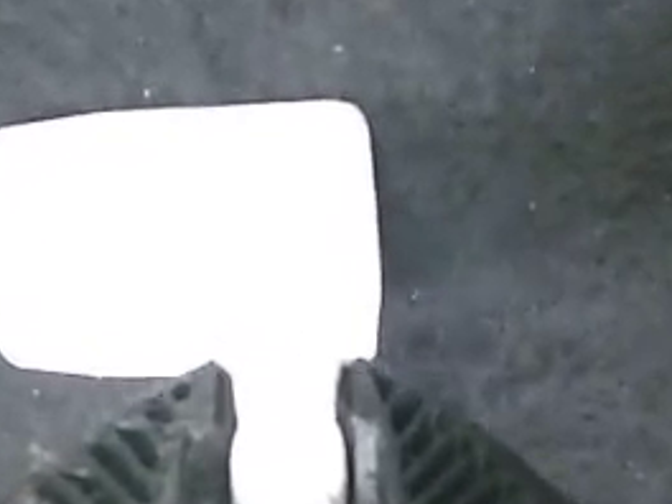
Q: i need the depth for the spot at (276, 34)
Measure in centimeters. Say it as you would aloud.
A: thirteen centimetres
Q: I'd like the distance from the camera to the spot at (670, 487). Measure in centimeters. Say it as you would aloud.
A: seventeen centimetres
Q: Am I right that the spot at (604, 388) is closer to the camera than the white socket at (176, 238), or not? (Y/N)
A: N
Q: Give the depth of the spot at (543, 72) relative to the camera. Measure in centimeters. Say it as you would aloud.
A: thirteen centimetres
Q: depth of the spot at (500, 250)
Measure in centimeters. Say it as you would aloud.
A: fifteen centimetres
Q: depth from camera for the spot at (225, 215)
Measure in centimeters. Say it as you would aloud.
A: fourteen centimetres
